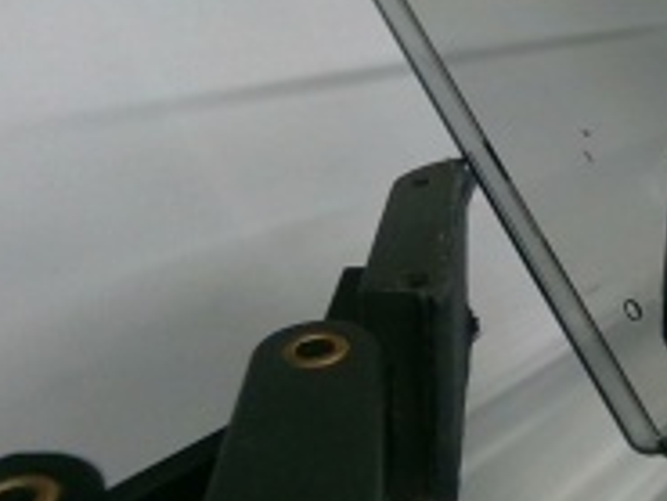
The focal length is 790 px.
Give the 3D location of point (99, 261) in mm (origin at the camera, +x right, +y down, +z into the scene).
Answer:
(-35, 1, 133)

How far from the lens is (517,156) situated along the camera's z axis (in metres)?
0.18

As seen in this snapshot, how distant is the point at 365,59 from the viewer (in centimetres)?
18.6

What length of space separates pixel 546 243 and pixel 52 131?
98 millimetres

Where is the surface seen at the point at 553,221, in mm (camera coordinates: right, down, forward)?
(50, -6, 173)

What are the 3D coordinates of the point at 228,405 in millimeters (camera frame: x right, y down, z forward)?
(-15, 23, 126)

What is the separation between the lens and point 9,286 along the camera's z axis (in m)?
0.13

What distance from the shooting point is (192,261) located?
0.455ft

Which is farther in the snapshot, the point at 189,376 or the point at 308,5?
the point at 308,5

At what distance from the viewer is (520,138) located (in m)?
0.19

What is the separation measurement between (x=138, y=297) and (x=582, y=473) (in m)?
0.08

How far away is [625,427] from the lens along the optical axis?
0.15 m

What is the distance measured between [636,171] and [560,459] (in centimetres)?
9.2

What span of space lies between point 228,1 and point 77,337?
0.293ft

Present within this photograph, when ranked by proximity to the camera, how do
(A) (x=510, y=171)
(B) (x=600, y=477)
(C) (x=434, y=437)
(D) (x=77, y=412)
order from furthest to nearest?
1. (A) (x=510, y=171)
2. (B) (x=600, y=477)
3. (D) (x=77, y=412)
4. (C) (x=434, y=437)

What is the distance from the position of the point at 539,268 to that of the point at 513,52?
0.241ft

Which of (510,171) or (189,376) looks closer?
(189,376)

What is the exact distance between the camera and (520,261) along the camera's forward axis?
0.537 ft

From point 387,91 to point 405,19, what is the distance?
2.8 centimetres

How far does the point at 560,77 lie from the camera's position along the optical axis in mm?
210

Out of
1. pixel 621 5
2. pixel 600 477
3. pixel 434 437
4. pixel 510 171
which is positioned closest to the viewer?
pixel 434 437

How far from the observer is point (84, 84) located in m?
0.15

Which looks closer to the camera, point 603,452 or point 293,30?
point 603,452
